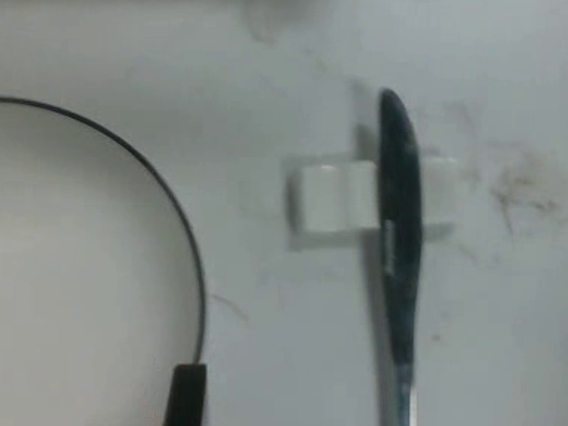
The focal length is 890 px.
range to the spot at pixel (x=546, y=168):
16.9 inches
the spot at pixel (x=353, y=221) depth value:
15.8 inches
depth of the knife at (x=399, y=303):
15.7 inches
